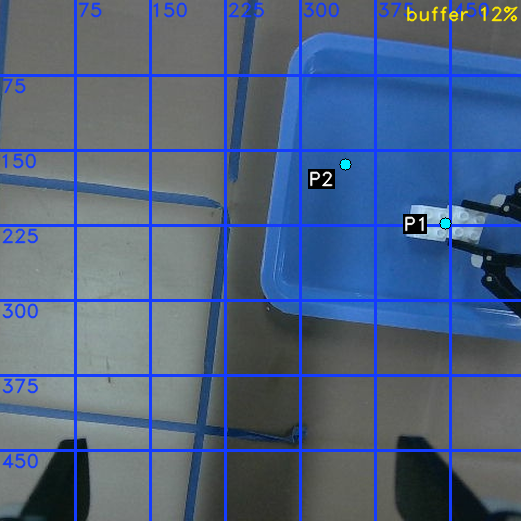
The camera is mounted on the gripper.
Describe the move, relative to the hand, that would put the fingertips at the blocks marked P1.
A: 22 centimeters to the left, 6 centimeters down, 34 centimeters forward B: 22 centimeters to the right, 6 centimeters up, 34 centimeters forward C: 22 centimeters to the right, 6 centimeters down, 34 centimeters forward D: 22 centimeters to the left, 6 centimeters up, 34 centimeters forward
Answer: B: 22 centimeters to the right, 6 centimeters up, 34 centimeters forward
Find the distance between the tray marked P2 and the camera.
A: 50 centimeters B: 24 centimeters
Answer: A: 50 centimeters
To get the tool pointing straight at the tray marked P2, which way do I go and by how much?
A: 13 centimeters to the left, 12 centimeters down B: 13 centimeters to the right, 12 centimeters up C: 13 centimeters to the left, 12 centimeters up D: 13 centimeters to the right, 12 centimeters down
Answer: B: 13 centimeters to the right, 12 centimeters up
